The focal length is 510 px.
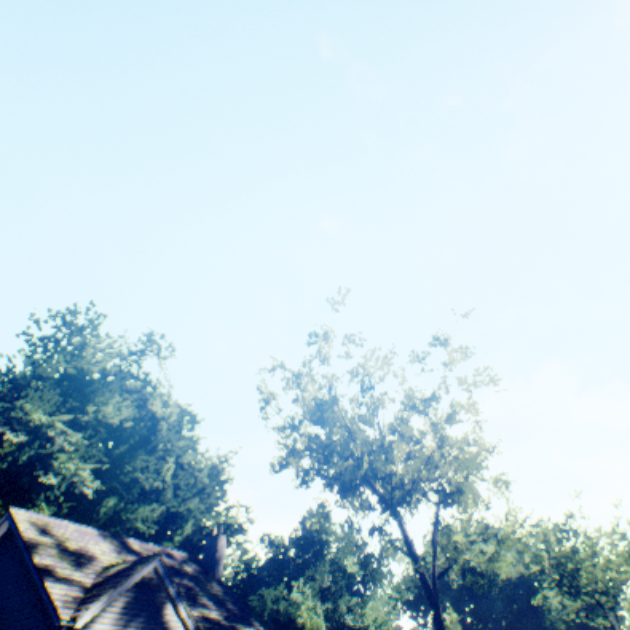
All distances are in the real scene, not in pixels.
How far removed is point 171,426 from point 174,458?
10.6 ft

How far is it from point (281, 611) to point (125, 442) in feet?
107

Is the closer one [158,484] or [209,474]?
[158,484]

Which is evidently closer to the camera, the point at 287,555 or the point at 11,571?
the point at 11,571

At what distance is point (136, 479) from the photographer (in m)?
52.6

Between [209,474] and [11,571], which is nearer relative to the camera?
[11,571]

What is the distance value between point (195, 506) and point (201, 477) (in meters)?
4.51

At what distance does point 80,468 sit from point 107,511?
9372 mm

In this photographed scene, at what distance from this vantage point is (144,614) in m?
21.3

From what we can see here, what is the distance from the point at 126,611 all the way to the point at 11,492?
27680 mm

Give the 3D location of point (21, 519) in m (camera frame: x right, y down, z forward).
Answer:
(-11.46, 7.85, 23.24)

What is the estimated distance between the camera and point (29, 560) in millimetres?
21280

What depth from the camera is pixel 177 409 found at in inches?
2208

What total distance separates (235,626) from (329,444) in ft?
30.4

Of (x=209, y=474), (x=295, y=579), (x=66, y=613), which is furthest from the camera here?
(x=295, y=579)

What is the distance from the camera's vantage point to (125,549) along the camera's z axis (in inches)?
1033

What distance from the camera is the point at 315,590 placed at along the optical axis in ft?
240

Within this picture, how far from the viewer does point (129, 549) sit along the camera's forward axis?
26546mm

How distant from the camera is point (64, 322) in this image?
1954 inches

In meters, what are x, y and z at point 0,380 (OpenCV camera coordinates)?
(-29.99, 5.69, 54.81)

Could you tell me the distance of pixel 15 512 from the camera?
23430mm

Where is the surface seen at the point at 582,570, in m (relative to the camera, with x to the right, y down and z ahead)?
(30.68, 28.25, 59.12)

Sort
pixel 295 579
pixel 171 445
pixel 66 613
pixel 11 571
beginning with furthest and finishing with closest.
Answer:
pixel 295 579
pixel 171 445
pixel 11 571
pixel 66 613
